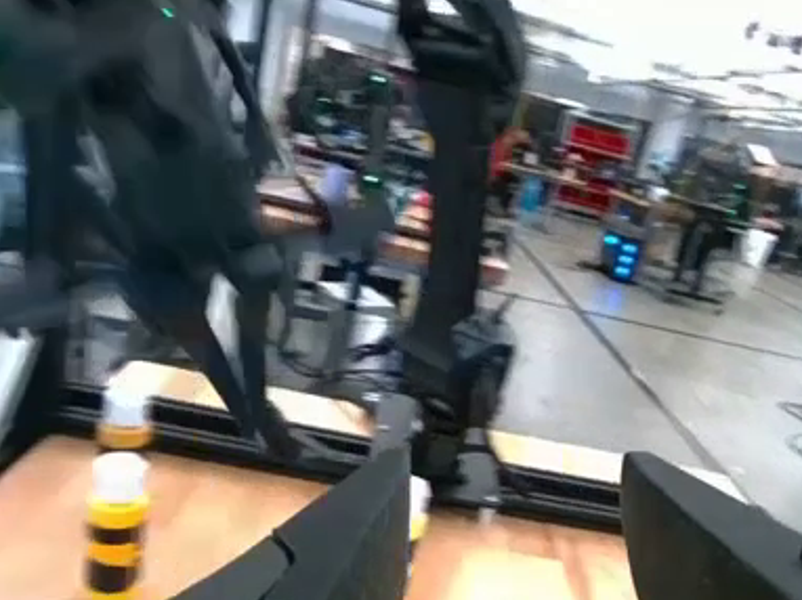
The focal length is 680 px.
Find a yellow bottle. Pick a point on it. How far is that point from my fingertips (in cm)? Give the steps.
Where the fingertips would meet: at (525, 479), depth ≈ 10.9 cm
Yellow bottle: at (118, 502), depth ≈ 41.7 cm
Ahead = object depth - fingertip depth = 41.7 - 10.9 = 30.8 cm
Right of the fingertips ≈ -22.0 cm
Down from the fingertips ≈ 6.7 cm
Straight-line distance = √(ahead² + right² + down²) = √(30.8² + (-22.0)² + 6.7²) = 38.4 cm
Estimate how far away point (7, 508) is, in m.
0.51
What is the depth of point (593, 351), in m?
4.23
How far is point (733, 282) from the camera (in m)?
5.74
